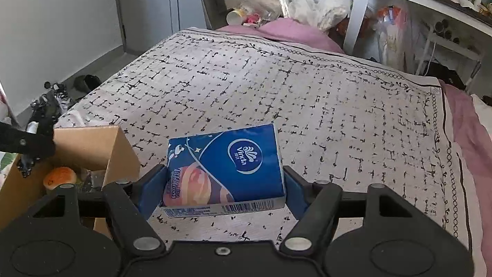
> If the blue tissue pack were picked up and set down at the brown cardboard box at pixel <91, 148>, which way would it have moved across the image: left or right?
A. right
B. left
B
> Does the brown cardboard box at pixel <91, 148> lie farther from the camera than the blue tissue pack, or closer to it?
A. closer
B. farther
B
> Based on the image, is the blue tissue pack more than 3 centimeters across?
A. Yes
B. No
A
